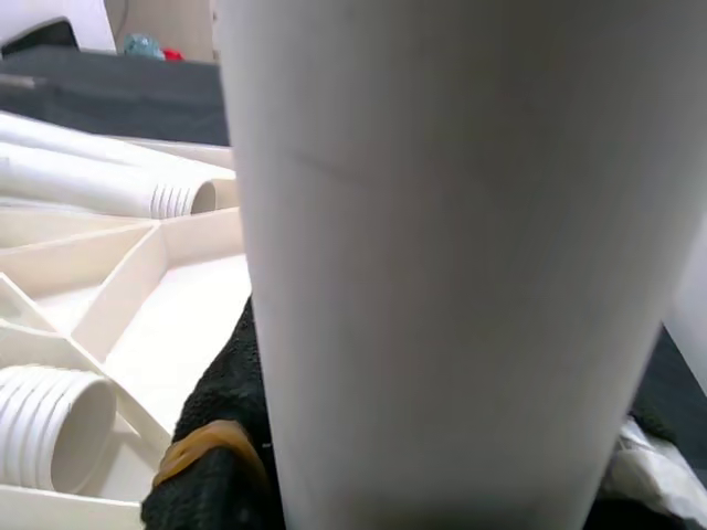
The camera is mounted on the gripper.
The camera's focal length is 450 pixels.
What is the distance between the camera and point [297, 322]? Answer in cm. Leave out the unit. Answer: 5
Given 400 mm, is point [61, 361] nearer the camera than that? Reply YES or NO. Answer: YES
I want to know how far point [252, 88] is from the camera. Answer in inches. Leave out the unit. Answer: 2
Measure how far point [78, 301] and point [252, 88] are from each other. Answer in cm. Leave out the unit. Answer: 22
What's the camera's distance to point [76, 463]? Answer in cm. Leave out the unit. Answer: 14
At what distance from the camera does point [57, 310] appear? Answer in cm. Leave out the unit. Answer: 21
